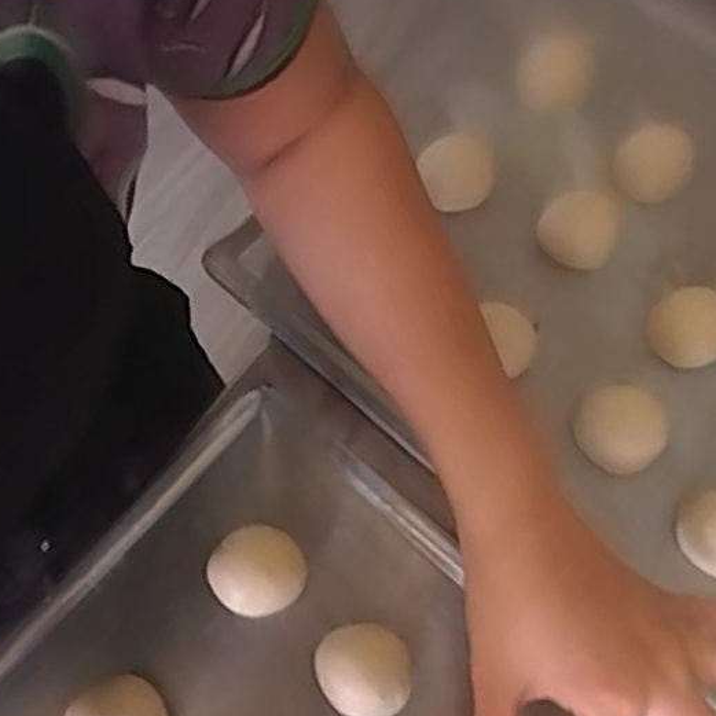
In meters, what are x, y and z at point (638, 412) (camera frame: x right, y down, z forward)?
(0.134, 0.026, 0.421)

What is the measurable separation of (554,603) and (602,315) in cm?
21.2

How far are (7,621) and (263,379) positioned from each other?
163mm

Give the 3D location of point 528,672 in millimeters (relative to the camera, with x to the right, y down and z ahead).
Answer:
(63, 117, 329)

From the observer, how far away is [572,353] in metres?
0.490

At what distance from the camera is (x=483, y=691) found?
34.6 centimetres

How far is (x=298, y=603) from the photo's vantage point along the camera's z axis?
0.428m

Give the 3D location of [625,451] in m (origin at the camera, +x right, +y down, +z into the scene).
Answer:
(0.129, 0.045, 0.425)

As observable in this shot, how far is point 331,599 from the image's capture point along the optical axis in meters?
0.428

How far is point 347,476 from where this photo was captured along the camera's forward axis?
444mm

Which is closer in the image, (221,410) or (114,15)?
(114,15)

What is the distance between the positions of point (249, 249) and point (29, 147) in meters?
0.267

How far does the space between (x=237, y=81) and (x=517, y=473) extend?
0.180 m

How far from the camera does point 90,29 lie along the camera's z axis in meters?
0.207

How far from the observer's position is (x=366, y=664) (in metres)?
0.384

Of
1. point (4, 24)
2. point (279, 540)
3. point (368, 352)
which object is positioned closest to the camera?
point (4, 24)

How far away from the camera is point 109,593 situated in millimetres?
424

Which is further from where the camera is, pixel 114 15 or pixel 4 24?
pixel 114 15

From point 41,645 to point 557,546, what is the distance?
0.245m

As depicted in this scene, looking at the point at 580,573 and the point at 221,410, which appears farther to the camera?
the point at 221,410

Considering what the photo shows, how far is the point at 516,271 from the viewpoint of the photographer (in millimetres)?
508

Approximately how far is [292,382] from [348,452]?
0.048 meters

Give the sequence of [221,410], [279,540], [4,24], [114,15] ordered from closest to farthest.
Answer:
[4,24], [114,15], [279,540], [221,410]
